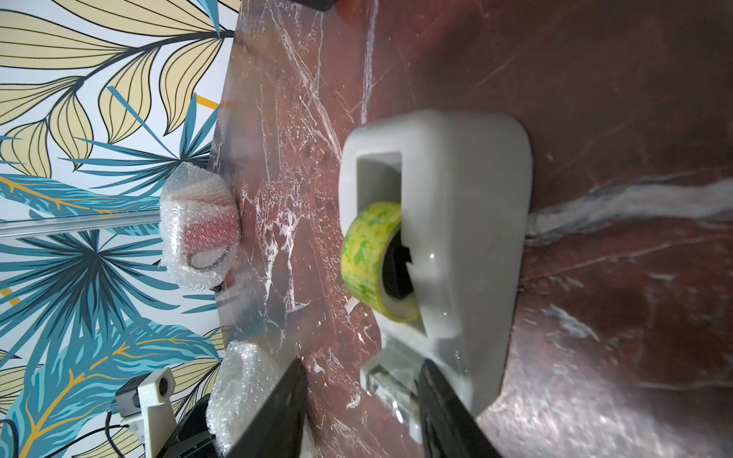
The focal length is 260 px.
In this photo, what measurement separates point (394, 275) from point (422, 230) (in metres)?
0.02

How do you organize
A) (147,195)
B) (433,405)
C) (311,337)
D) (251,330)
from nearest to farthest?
(433,405), (311,337), (251,330), (147,195)

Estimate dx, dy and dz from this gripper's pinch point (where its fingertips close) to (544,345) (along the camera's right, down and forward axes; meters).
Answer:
(0.071, -0.007, 0.004)

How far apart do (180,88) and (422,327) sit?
1.683 ft

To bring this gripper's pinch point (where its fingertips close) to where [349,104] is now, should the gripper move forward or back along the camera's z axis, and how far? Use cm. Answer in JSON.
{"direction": "forward", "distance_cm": 7.8}

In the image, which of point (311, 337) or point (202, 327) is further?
point (202, 327)

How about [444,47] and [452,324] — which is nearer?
[452,324]

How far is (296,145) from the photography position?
0.24m

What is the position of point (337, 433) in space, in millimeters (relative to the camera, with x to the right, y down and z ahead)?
(-22, 188, 249)

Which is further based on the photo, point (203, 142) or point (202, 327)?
point (202, 327)

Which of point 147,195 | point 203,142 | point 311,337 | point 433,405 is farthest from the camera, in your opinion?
point 147,195

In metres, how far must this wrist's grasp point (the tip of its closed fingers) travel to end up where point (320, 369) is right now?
0.19

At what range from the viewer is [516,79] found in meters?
0.10

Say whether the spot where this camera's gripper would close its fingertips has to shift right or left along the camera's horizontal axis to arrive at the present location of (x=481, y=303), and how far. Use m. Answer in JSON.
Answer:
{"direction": "right", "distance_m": 0.041}

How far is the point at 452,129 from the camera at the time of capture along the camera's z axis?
7.2 cm

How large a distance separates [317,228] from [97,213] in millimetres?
863

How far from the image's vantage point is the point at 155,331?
0.75 meters

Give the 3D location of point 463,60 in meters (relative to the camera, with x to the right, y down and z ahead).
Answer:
(0.044, -0.066, 0.109)

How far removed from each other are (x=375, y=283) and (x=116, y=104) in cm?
56.0

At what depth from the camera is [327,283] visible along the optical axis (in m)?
0.23

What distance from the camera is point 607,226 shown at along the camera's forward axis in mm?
81

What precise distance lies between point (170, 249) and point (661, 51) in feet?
1.56

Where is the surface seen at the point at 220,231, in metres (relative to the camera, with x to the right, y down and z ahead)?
(-0.221, 0.010, 0.409)

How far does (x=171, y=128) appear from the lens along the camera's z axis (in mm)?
498

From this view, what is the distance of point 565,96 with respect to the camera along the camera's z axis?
85 millimetres

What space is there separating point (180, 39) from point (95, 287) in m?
0.71

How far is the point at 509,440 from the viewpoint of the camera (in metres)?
0.12
